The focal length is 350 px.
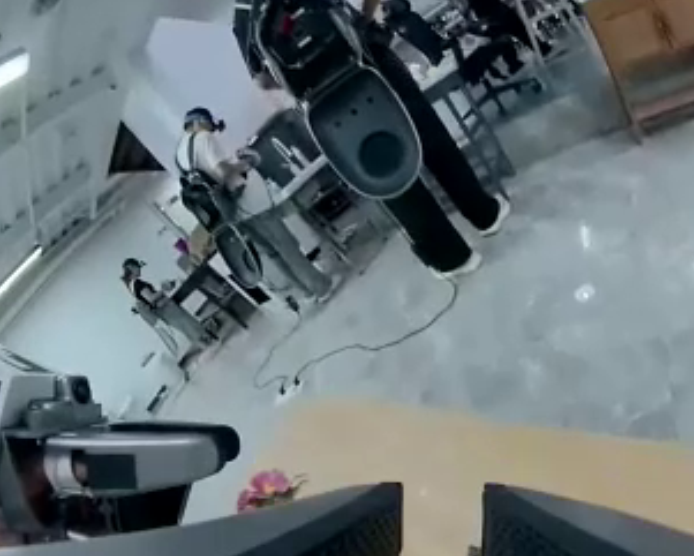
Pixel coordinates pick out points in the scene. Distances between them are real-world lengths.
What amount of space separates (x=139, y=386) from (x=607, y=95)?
6.935 meters

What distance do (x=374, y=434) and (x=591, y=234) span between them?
3.848 feet

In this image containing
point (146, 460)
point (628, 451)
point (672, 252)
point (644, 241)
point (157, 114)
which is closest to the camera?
point (146, 460)

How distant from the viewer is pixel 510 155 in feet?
6.719

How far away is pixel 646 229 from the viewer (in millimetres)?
938

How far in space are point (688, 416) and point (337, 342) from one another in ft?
5.936

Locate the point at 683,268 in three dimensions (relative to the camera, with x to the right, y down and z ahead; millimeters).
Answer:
(964, -62, 725)

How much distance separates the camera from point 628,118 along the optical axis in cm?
152.1

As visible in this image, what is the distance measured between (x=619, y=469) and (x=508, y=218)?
5.472ft

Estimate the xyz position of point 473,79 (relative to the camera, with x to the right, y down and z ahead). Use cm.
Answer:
(82.0, -143.1, 223.2)

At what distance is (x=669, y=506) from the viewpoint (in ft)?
0.553

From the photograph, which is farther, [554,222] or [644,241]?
[554,222]

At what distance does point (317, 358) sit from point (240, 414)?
0.949 meters

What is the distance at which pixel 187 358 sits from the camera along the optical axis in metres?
5.702

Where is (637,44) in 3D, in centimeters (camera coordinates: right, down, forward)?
(117.2, -109.2, 106.6)

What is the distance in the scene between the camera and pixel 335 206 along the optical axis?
3329mm

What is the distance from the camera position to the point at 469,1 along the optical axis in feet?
8.945

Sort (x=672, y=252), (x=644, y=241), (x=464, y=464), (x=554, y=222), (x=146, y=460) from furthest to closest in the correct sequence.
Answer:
1. (x=554, y=222)
2. (x=644, y=241)
3. (x=672, y=252)
4. (x=464, y=464)
5. (x=146, y=460)

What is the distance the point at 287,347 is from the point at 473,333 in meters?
1.780

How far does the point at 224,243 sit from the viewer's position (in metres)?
2.656

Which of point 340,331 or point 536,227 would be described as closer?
point 536,227

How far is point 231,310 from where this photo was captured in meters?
4.646

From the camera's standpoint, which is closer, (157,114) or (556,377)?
(556,377)
